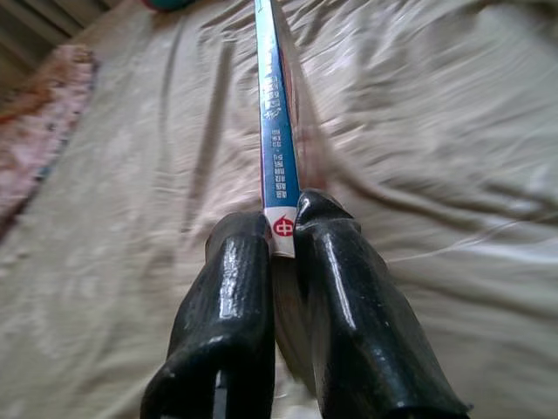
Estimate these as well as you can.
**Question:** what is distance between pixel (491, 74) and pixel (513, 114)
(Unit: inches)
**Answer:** About 2.3 in.

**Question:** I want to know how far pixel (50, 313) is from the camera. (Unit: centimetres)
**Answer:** Maybe 47.7 cm.

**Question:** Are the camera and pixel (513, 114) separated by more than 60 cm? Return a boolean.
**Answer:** False

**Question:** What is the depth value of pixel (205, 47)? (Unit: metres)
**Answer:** About 0.685 m.

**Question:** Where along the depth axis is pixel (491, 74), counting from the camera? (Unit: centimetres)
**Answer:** The depth is 31.0 cm.

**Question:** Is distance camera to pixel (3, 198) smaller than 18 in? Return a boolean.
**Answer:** False

